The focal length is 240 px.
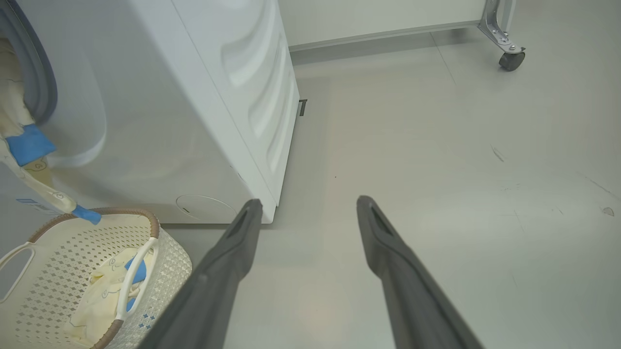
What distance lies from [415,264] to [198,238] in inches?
20.62

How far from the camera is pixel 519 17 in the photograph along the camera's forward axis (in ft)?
2.71

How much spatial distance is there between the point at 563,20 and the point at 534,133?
0.65 meters

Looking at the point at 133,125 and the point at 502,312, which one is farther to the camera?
the point at 502,312

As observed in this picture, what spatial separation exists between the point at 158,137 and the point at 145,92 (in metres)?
0.07

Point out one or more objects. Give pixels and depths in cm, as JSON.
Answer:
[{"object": "grey floor", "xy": [436, 170], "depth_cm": 50.9}, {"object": "washing machine", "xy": [203, 96], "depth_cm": 26.9}]

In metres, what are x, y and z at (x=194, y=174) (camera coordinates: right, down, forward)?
(-0.170, 0.001, 0.354)

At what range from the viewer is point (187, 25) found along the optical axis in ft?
0.79

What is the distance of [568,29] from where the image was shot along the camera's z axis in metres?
0.74

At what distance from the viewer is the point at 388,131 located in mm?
604

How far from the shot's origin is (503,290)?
35.1 centimetres

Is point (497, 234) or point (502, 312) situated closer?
point (502, 312)

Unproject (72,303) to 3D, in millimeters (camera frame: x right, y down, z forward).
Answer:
(-469, 258, 448)

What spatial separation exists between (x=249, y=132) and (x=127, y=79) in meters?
0.17

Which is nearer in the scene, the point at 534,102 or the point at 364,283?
the point at 364,283

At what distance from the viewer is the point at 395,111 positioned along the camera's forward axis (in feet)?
2.12

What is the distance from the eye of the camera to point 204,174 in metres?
0.35

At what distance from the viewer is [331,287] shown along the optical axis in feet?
1.31
